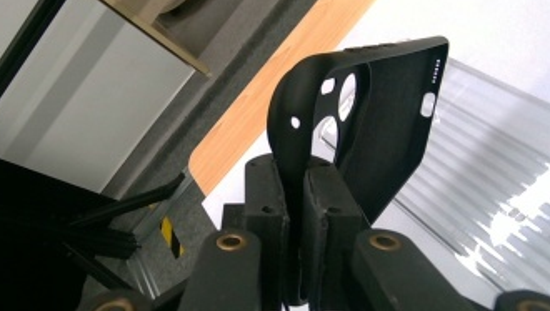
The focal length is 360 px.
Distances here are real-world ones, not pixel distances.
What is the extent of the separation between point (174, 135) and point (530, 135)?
4.644 ft

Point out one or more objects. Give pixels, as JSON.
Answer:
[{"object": "case", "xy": [389, 122]}]

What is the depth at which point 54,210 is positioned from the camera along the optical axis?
1184mm

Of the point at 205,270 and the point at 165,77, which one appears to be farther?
the point at 165,77

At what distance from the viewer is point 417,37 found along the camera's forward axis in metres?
0.361

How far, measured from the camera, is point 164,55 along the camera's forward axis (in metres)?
1.373

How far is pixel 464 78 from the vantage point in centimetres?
32.3

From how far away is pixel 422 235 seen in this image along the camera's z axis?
29.5cm

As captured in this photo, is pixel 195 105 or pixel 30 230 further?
pixel 195 105

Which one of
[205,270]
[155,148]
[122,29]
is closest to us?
[205,270]

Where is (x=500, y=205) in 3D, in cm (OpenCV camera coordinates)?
(16.5, 3.7, 27.4)

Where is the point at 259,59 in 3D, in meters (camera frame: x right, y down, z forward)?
(-0.065, -0.376, 1.419)

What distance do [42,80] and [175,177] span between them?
583mm

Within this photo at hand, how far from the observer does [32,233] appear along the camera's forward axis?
1.103m

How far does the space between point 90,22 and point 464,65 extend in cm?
118.5

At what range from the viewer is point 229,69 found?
4.911 ft

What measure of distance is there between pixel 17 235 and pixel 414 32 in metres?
1.236

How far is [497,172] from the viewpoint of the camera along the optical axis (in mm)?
283
